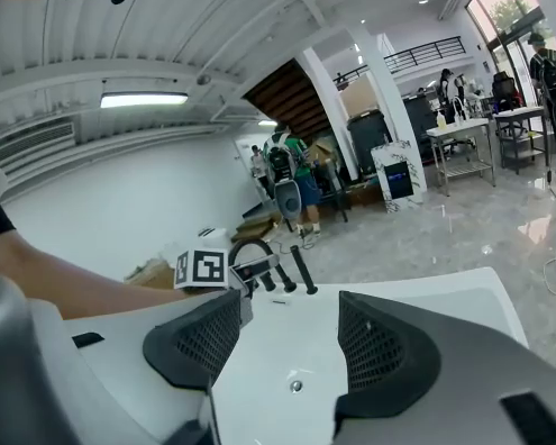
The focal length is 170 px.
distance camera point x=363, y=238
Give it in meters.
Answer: ~1.737 meters.
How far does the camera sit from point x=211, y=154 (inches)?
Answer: ~147.9 inches.
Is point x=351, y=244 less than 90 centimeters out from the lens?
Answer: No.
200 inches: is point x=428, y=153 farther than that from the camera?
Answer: No.
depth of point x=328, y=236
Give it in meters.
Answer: ~2.155 meters.
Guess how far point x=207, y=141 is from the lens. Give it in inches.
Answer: ~145.3 inches.
